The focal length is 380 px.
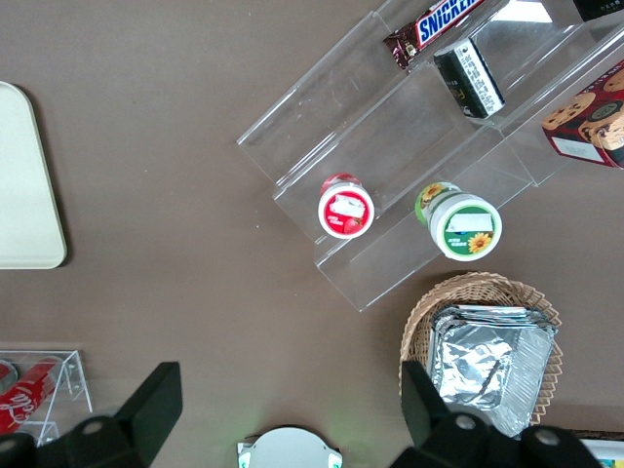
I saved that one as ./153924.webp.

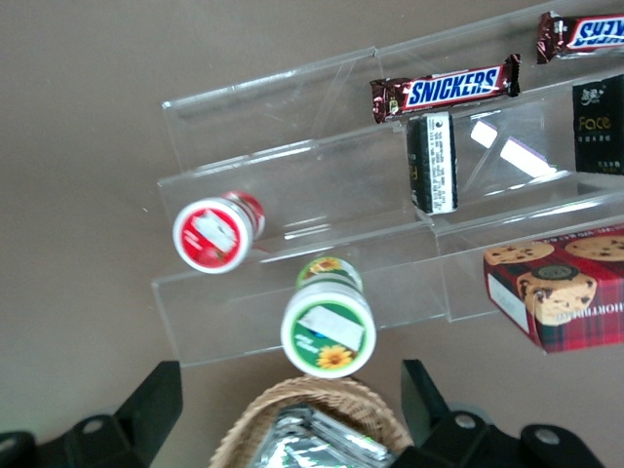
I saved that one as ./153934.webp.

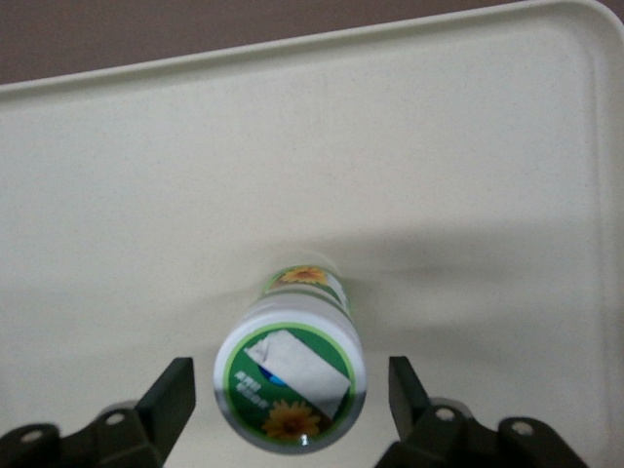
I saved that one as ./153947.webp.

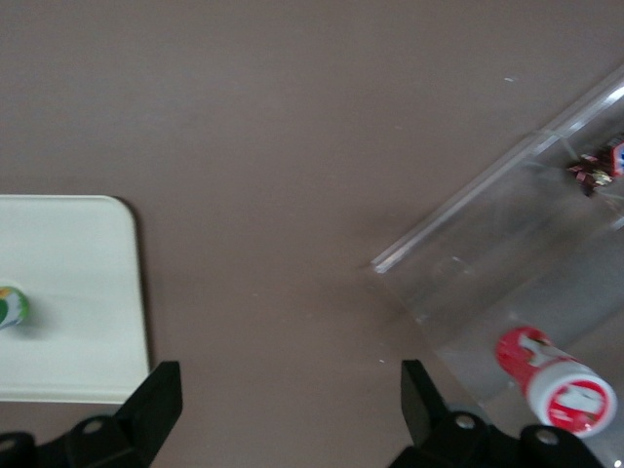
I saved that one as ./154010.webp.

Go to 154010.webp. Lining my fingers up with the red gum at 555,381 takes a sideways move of 7.3 in to the right.
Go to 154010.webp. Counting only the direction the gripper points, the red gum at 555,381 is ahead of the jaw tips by 4.5 in.
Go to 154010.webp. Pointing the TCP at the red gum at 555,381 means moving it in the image down.
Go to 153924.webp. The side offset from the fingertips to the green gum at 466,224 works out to 5.2 in to the right.
